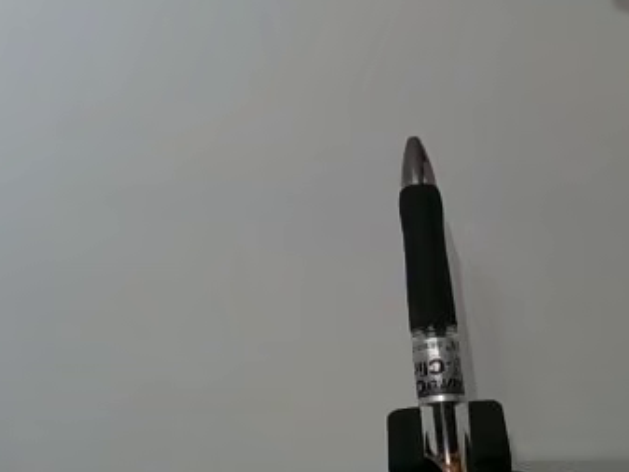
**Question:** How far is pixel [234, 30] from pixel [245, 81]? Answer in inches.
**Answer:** 0.9

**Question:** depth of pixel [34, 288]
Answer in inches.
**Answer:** 9.9

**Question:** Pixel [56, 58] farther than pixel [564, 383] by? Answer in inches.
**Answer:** 3.2

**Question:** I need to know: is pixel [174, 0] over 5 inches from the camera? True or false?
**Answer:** true

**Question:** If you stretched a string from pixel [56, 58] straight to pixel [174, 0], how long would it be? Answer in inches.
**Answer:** 1.9

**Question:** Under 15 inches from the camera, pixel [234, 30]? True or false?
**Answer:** true

